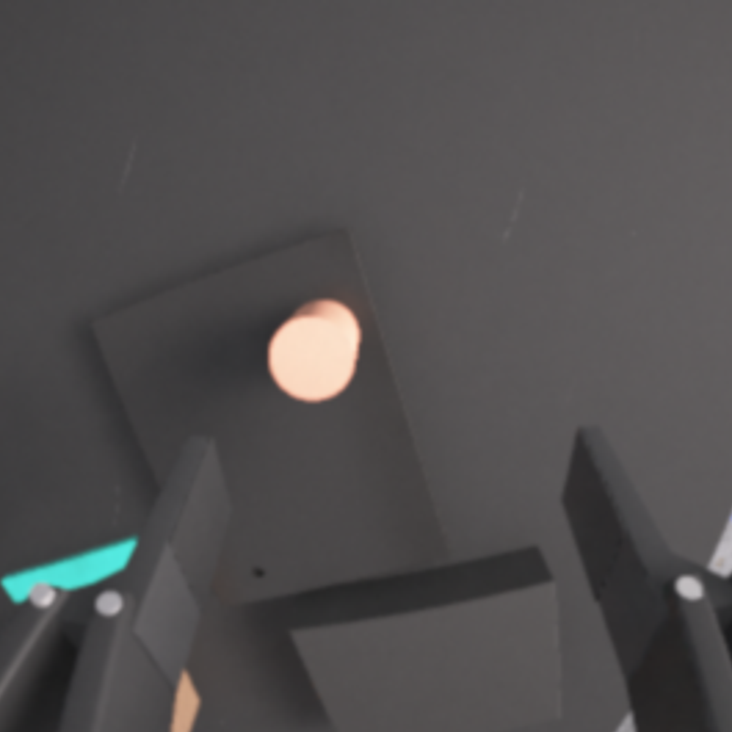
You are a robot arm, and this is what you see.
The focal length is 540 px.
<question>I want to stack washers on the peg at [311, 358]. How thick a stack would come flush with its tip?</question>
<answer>~3.8 centimetres</answer>
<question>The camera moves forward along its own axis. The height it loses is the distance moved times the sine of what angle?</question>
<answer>~75 deg</answer>
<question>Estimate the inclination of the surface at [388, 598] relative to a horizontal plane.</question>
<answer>~90 deg</answer>
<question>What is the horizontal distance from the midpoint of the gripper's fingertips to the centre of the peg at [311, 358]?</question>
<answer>~2.9 centimetres</answer>
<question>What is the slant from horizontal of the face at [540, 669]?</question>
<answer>~0 deg</answer>
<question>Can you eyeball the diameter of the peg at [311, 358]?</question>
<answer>~2.8 centimetres</answer>
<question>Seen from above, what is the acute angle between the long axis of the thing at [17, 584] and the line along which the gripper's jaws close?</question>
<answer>~20 deg</answer>
